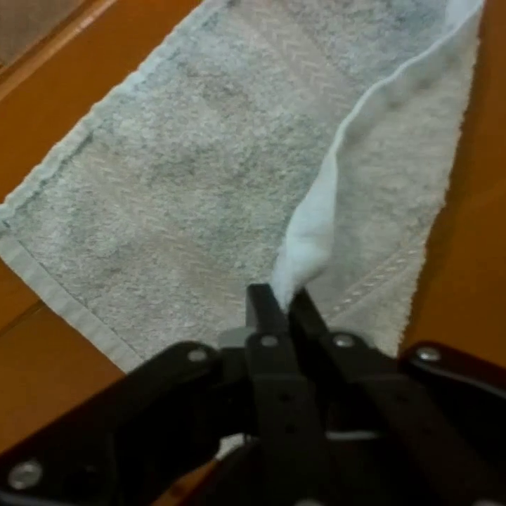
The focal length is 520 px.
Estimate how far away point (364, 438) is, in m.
0.097
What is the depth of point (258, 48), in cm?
20.9
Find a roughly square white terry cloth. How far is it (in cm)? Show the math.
Position in the image: (287, 86)
Edges: (20, 185), (446, 185)
Span in the image = 446 - 20 = 426 px
Real span ≈ 18.1 cm
Distance from the camera = focal length · real span / span in the image = 520 · 18.1 / 426 = 22.1 cm
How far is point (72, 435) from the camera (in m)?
0.094
